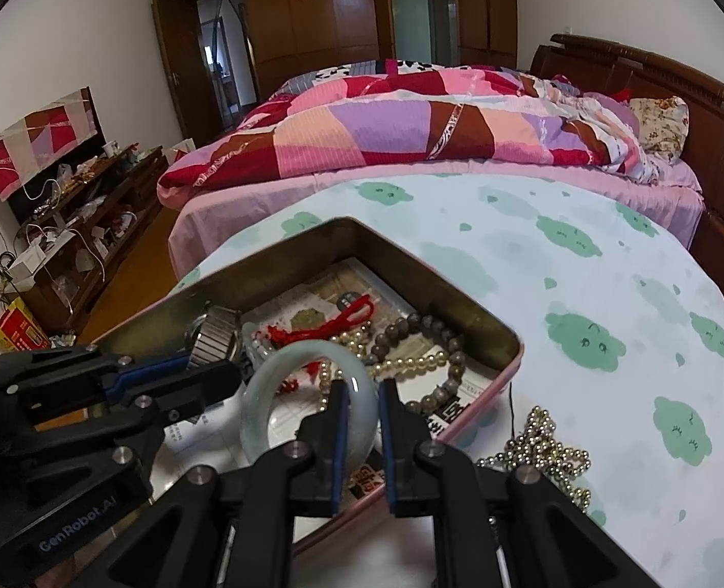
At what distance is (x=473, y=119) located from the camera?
715 mm

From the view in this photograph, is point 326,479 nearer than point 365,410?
Yes

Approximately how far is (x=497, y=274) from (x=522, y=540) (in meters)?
0.203

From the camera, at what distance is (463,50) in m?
2.219

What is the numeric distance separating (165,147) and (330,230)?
3.105 metres

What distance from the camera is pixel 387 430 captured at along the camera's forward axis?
87 mm

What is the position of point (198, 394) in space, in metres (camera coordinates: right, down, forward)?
(-0.064, 0.038, 0.105)

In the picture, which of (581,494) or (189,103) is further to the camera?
(189,103)

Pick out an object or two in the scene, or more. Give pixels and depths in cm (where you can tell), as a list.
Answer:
- watch [215, 336]: 13.7 cm
- pale jade bangle [266, 395]
- cloud-print tablecloth [598, 278]: 20.7 cm
- metal tin [410, 267]: 18.1 cm
- cluttered low cabinet [78, 216]
- dark bead bracelet [420, 329]

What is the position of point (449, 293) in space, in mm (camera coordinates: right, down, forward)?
(46, -1, 162)

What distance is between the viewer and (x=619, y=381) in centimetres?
14.6

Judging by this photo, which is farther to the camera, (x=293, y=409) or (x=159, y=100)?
(x=159, y=100)

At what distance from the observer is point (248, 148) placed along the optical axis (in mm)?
716

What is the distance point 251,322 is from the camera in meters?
0.201

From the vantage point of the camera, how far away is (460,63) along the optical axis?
231.7 centimetres

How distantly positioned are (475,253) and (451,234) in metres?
0.031

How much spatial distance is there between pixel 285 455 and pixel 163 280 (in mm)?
1497

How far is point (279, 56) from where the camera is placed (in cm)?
230.8
